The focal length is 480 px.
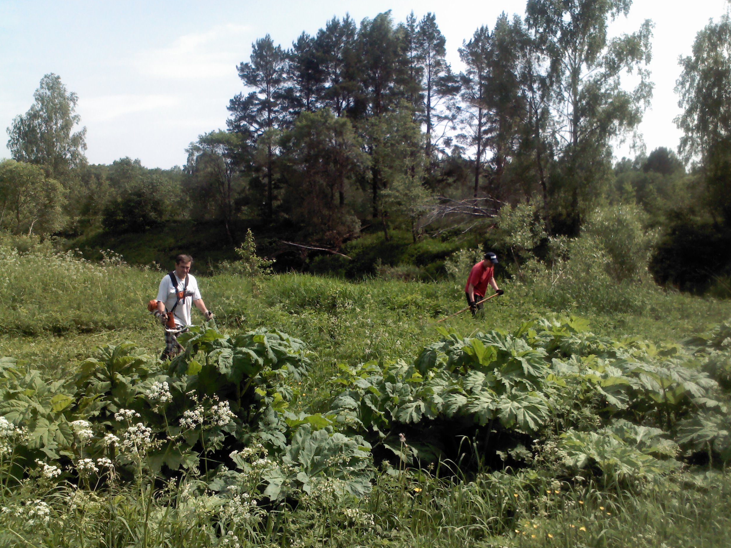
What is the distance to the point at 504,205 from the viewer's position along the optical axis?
766 inches

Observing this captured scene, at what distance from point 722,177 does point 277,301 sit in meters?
21.7

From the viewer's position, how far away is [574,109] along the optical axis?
26.8 meters

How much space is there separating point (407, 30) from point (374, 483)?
40546 mm

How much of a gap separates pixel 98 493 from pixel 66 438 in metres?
0.42

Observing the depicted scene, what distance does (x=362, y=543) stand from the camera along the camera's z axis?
8.59ft

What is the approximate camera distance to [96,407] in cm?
341

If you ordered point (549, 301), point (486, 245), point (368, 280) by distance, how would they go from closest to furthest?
point (549, 301) → point (368, 280) → point (486, 245)

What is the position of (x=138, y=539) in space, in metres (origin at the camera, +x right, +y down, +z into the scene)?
(-1.13, 1.32, 2.40)

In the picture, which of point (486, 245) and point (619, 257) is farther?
point (486, 245)

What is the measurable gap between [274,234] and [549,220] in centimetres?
2018

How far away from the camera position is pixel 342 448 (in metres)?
3.11

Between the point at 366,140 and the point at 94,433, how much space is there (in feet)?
110

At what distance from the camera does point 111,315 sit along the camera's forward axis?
976cm

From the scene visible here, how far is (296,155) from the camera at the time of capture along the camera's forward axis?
34208 mm

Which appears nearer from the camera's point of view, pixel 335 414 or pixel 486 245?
pixel 335 414

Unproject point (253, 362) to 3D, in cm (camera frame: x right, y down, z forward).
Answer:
(-77, 62, 336)

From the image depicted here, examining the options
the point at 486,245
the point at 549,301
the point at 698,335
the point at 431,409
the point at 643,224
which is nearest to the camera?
the point at 431,409

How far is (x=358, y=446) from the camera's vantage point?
10.4ft

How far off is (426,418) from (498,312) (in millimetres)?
7415

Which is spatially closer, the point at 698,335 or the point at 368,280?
the point at 698,335

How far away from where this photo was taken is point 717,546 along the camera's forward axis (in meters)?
1.98

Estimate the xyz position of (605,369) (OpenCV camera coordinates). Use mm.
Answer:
(2022, 804, 4080)
